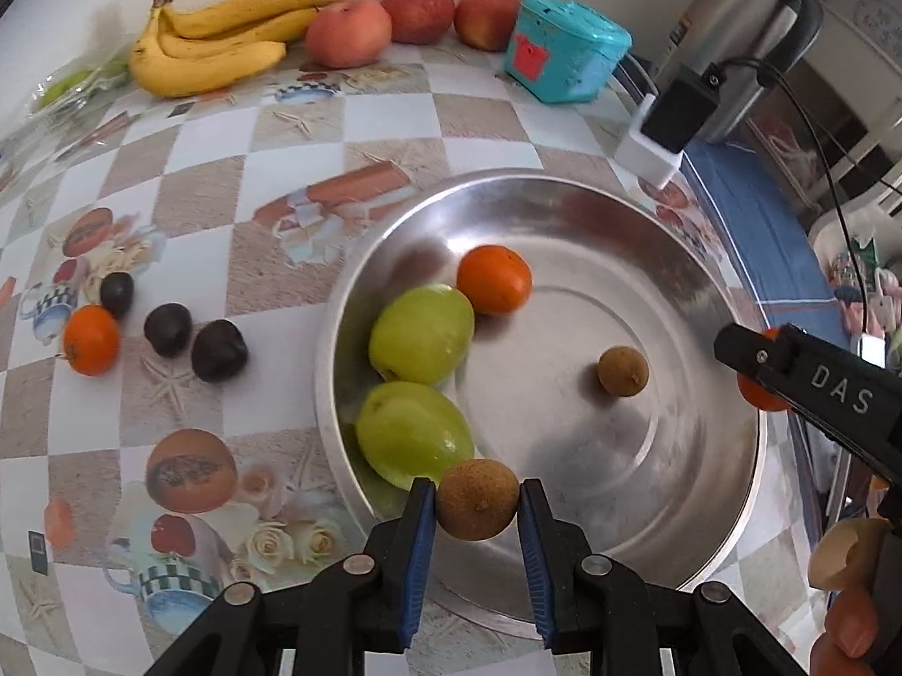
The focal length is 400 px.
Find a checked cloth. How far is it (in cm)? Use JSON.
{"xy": [466, 116], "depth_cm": 24.7}
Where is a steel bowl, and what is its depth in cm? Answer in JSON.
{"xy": [712, 292], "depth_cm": 20.7}
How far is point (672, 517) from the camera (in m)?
0.187
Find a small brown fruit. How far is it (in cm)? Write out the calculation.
Pixel: (477, 498)
Edges: (478, 458), (478, 541)
Apparent span = 541 - 458 = 83 px
Actual span: about 2.4 cm
Depth = focal length * actual span / apparent span = 400 * 2.4 / 83 = 11.6 cm
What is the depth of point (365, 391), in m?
0.164
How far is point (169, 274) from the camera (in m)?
0.171
